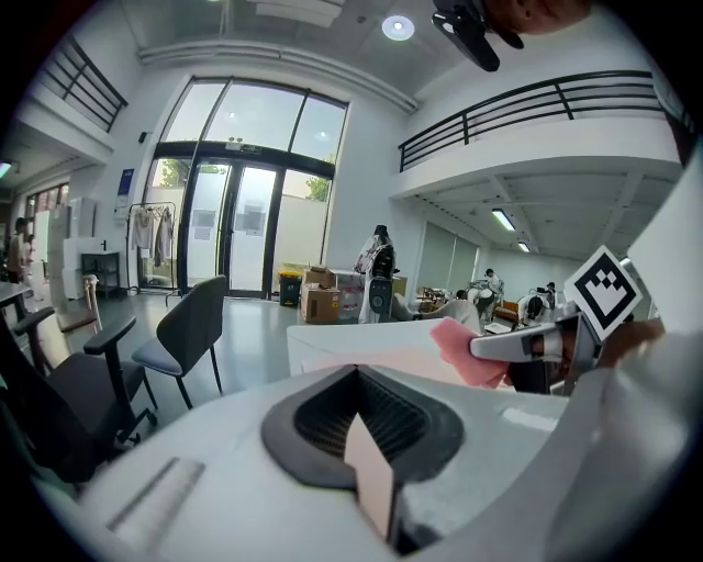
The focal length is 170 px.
**Question:** At what distance from the camera does point [423, 194] appear?
**Answer:** Roughly 312 centimeters from the viewpoint.

**Question:** At what distance from the camera does the board at [374, 341] appear?
**Answer:** Roughly 45 centimeters from the viewpoint.

**Question:** At what distance from the camera does the cloth at [467, 352] appear?
**Answer:** Roughly 17 centimeters from the viewpoint.

**Question:** At what distance from the camera does point [390, 340] appear?
**Answer:** Roughly 47 centimeters from the viewpoint.

**Question:** At what distance from the camera does point [313, 298] appear?
**Answer:** Roughly 215 centimeters from the viewpoint.

